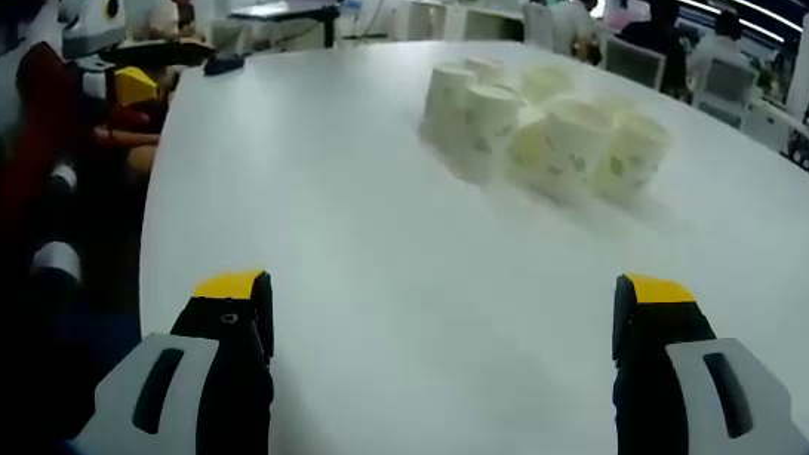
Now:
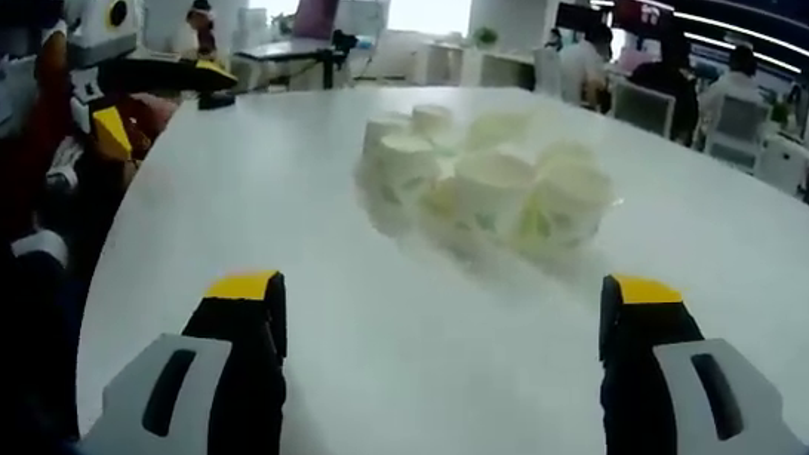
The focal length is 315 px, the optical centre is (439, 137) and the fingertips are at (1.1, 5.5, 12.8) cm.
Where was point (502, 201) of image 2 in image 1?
[590, 144]
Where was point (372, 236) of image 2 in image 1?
[447, 187]
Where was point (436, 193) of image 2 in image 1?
[516, 141]
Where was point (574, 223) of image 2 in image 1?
[643, 163]
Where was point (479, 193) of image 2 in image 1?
[573, 137]
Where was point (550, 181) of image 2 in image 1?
[628, 126]
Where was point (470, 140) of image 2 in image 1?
[525, 90]
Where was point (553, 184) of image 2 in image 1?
[631, 129]
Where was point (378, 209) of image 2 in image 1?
[462, 159]
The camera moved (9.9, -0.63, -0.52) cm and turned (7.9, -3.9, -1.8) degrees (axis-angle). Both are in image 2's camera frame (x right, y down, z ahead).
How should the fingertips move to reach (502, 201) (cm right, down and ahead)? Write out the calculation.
In image 1: (590, 144)
Lens distortion: too large to triangulate
Estimated depth ≈ 23.7 cm
Right of the camera ≈ 4.8 cm
Down from the camera ≈ 5.0 cm
From the fingertips = (right, down, depth) - fingertips = (4.8, 5.0, 23.7) - (1.1, 5.5, 12.8) = (3.7, -0.5, 10.9) cm
If I closed now, would that point be between the fingertips? no
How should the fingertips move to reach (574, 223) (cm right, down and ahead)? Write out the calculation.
In image 1: (643, 163)
Lens distortion: too large to triangulate
Estimated depth ≈ 23.8 cm
Right of the camera ≈ 11.2 cm
Down from the camera ≈ 7.2 cm
From the fingertips = (right, down, depth) - fingertips = (11.2, 7.2, 23.8) - (1.1, 5.5, 12.8) = (10.1, 1.7, 11.0) cm
If I closed now, would that point be between the fingertips? no
